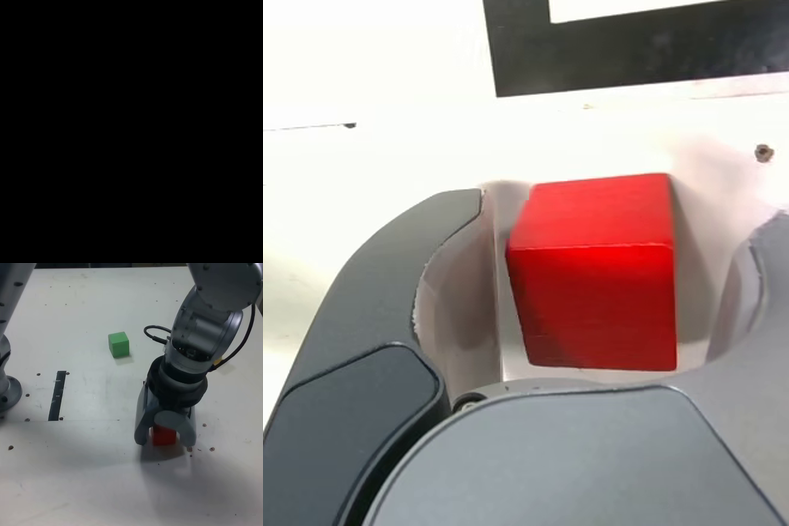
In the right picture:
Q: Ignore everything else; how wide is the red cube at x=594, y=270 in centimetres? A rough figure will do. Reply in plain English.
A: Best guess: 4cm.
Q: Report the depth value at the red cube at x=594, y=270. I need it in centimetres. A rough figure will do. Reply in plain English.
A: 11cm or so.
